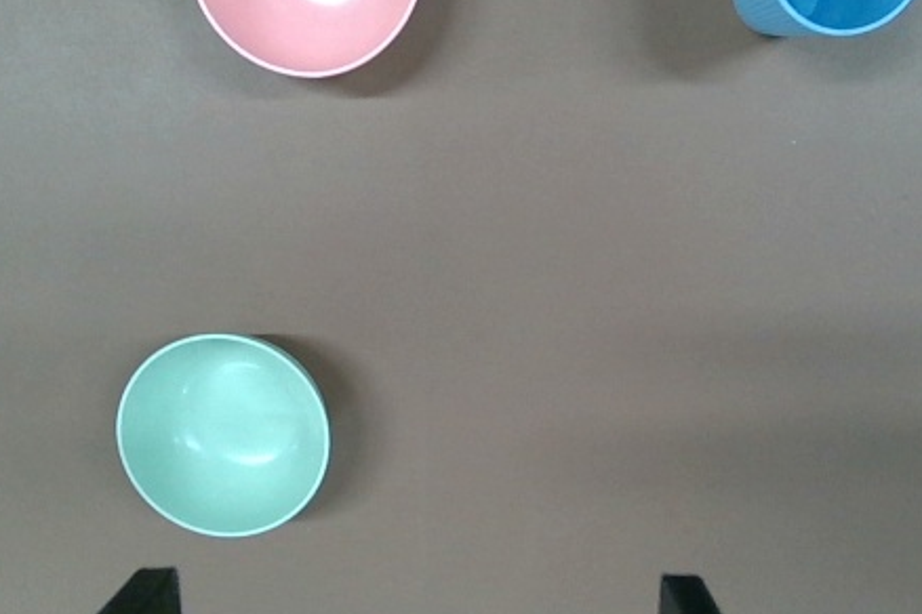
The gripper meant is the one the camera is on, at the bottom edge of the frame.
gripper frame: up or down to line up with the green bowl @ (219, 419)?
Down
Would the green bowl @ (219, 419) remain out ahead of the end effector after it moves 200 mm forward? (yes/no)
Yes
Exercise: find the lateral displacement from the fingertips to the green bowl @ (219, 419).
168 mm to the left
